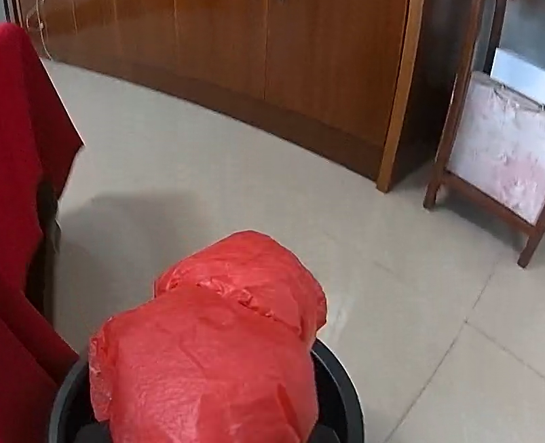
1. What's the distance from my viewpoint to point (x=136, y=36)?
[A] 232.1 centimeters
[B] 139.5 centimeters
B
2. What distance is point (x=489, y=130) from the camera at?
[A] 152.8 centimeters
[B] 82.7 centimeters
[C] 24.3 centimeters
[D] 44.8 centimeters
B
3. Give me the depth of point (x=103, y=203).
[A] 89.6 centimeters
[B] 141.1 centimeters
[C] 222.3 centimeters
[D] 350.0 centimeters
A
4. How far away does point (x=313, y=172) sit from the point where this was shot?
[A] 106.9 centimeters
[B] 191.7 centimeters
A
5. Is point (x=429, y=203) less than 200 centimeters out from the lens?
[A] No
[B] Yes
B
6. From the viewpoint of this shot, is point (x=34, y=428) under 10 centimeters away?
[A] Yes
[B] No
B
